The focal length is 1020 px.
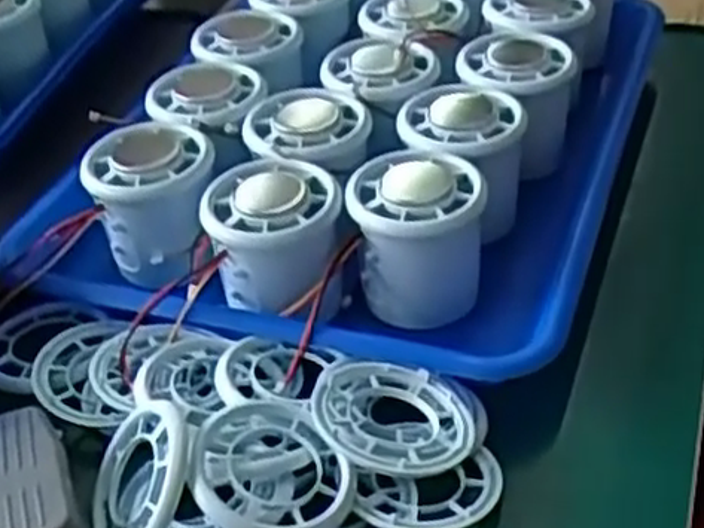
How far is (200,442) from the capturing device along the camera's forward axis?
345mm

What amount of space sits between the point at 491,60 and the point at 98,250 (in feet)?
0.666

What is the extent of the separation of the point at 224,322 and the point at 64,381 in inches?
2.62

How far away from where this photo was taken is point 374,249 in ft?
1.334

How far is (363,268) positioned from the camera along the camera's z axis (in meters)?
0.423

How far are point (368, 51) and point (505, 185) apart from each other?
0.327ft

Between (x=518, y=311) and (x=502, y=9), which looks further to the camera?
(x=502, y=9)

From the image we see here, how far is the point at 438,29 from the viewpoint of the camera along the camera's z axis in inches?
20.44

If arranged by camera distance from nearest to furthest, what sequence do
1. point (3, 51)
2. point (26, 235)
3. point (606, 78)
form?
1. point (26, 235)
2. point (3, 51)
3. point (606, 78)

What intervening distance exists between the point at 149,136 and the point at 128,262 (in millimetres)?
57

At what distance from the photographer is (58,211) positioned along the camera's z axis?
0.453 metres

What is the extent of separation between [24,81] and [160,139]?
0.131 m

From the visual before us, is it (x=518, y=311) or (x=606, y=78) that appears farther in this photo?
(x=606, y=78)

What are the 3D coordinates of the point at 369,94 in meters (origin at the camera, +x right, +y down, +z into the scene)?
(0.008, -0.078, 0.476)

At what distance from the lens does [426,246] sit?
1.299ft

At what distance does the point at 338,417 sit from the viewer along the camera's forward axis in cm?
35.4

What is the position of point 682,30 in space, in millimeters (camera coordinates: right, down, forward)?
(202, -143, 625)

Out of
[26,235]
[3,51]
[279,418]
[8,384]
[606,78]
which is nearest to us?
[279,418]

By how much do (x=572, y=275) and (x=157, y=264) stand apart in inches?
7.00

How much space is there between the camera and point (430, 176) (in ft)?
1.353

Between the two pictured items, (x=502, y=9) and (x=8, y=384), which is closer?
(x=8, y=384)

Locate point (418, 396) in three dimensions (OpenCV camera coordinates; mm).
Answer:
(24, 48, 368)

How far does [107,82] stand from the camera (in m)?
0.710
